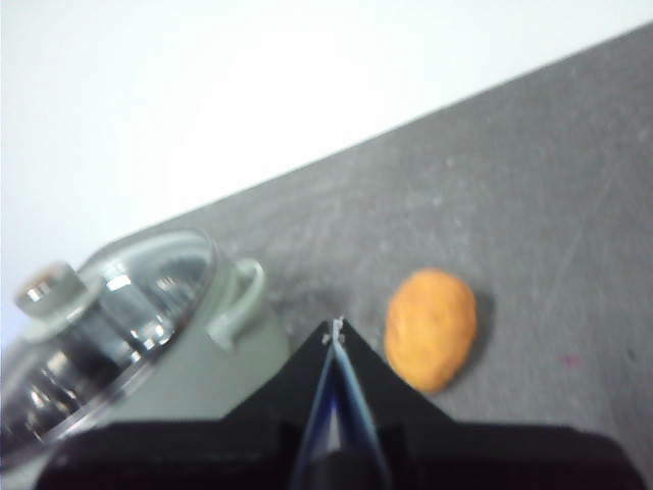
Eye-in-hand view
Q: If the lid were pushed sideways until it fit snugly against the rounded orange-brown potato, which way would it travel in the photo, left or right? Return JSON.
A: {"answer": "right"}
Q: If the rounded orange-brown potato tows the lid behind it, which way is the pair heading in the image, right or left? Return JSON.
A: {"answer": "right"}
